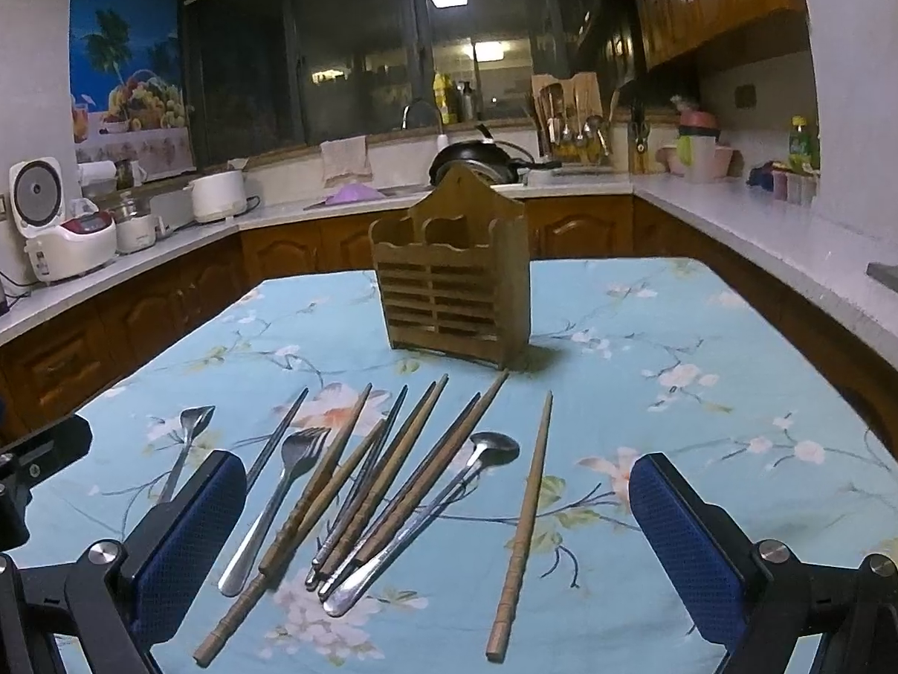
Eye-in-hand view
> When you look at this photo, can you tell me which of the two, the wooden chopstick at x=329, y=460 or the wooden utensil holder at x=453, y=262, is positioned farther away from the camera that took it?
wooden utensil holder
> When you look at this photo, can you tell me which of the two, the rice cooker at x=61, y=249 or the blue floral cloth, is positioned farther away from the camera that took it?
rice cooker
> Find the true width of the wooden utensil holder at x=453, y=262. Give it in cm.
15.5
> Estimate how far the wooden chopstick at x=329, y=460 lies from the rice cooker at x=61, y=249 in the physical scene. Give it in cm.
131.7
